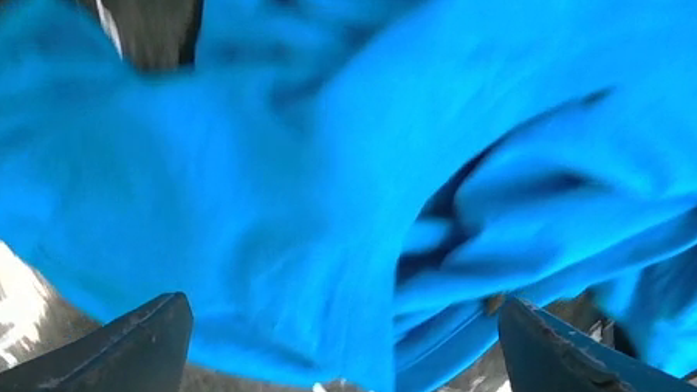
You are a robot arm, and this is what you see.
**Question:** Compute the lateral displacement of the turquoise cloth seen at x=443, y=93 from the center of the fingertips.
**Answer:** Right 0.029m.

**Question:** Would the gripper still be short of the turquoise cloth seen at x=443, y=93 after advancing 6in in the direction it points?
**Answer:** No.

